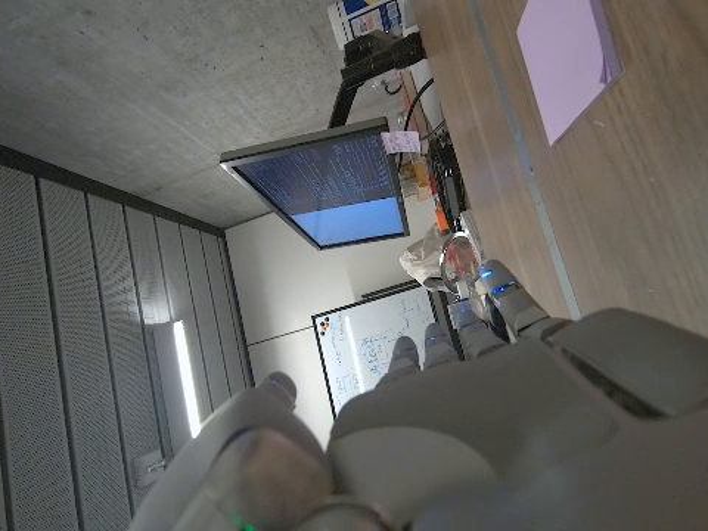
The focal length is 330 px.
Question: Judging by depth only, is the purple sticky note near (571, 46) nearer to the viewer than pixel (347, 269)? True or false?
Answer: true

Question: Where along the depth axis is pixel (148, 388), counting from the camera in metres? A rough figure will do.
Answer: 1.6 meters

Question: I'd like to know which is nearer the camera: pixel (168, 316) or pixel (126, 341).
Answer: pixel (126, 341)

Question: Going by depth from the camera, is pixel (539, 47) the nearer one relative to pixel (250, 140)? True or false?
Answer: true

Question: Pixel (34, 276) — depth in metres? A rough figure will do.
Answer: 1.3 meters

